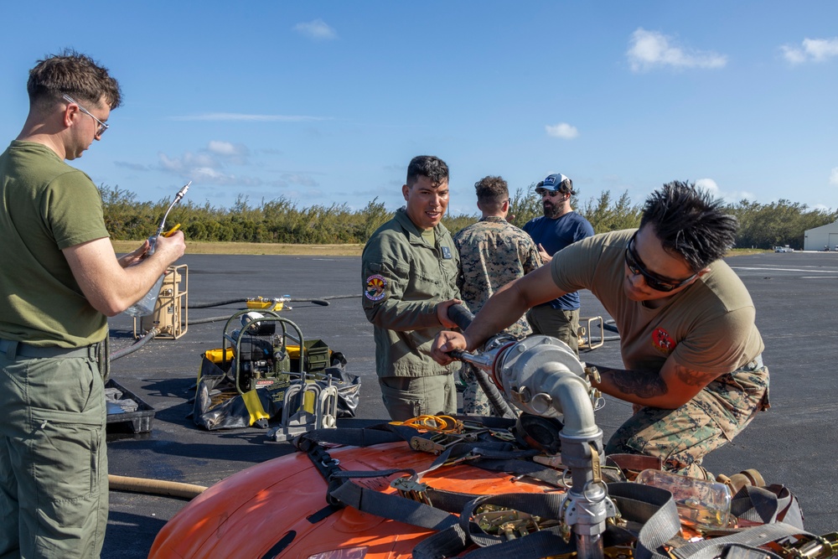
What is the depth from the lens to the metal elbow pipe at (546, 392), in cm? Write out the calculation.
Opposite edges: (493, 370), (598, 429)
Real size across the line of sight ≈ 31.3 cm
Apparent size = √((598 − 493)² + (429 − 370)²) = 120 px
Focal length ≈ 670 px
Distance = focal length × real size ÷ apparent size = 670 × 31.3 ÷ 120 = 174.8 cm
